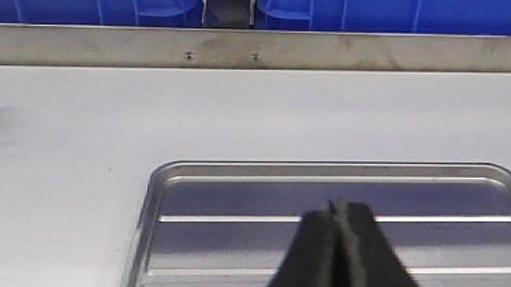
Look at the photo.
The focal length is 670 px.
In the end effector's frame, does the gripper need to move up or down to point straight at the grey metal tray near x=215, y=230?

down

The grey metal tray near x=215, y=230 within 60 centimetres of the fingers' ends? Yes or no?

yes

